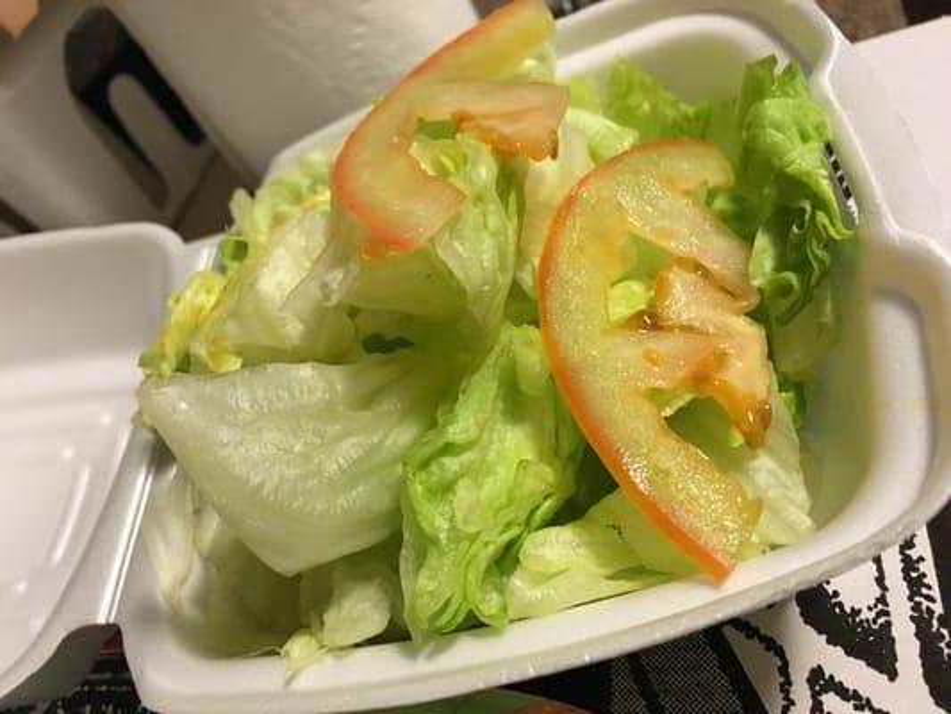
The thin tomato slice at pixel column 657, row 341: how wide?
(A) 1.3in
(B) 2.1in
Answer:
(A) 1.3in
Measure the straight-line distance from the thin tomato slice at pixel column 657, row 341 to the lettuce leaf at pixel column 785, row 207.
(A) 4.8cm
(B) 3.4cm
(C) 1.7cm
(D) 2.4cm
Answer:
(B) 3.4cm
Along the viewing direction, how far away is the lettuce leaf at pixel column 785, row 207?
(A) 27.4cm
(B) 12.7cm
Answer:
(A) 27.4cm
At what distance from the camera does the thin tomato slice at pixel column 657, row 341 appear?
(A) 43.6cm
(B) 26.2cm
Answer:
(B) 26.2cm
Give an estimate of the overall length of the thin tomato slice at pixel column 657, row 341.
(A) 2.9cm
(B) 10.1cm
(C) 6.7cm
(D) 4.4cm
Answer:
(C) 6.7cm
